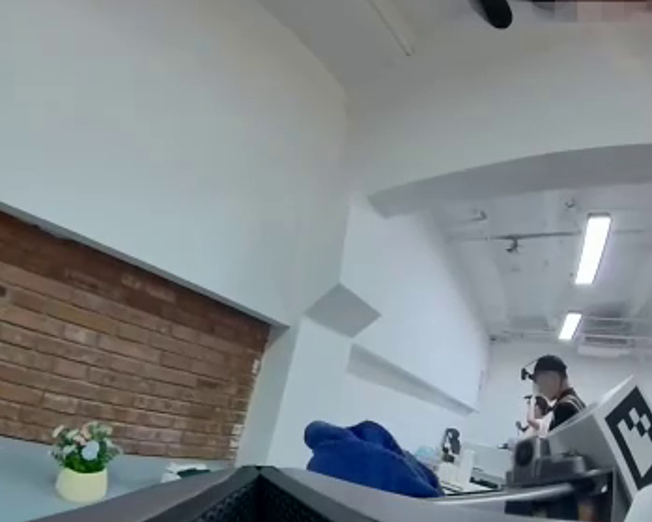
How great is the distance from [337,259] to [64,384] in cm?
112.2

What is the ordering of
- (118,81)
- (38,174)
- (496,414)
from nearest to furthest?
(38,174) → (118,81) → (496,414)

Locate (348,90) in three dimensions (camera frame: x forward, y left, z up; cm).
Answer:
(197.0, -19.4, 119.2)

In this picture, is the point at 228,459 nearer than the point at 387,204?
Yes

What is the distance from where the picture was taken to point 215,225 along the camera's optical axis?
98.7 centimetres

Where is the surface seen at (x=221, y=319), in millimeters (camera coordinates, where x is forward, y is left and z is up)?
(1095, 428, -232)

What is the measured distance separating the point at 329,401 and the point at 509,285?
11.940 ft

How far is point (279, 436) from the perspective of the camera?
99.9cm

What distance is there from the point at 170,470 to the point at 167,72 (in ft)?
4.50

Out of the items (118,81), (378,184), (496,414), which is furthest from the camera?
(496,414)

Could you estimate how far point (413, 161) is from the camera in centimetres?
137.5

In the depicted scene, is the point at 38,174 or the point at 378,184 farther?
the point at 378,184

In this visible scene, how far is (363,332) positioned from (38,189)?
1675mm

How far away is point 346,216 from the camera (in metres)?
1.31

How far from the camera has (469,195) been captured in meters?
1.32

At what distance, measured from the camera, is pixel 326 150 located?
1618 mm

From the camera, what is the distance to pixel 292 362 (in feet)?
3.67

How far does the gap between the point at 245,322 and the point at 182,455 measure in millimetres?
629

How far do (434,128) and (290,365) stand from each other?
129.1 cm

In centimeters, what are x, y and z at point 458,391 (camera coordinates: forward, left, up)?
(342.7, -180.6, -160.3)

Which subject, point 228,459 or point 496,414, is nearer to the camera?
point 228,459

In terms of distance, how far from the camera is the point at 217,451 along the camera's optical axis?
0.95 m

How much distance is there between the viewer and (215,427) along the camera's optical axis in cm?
97.0
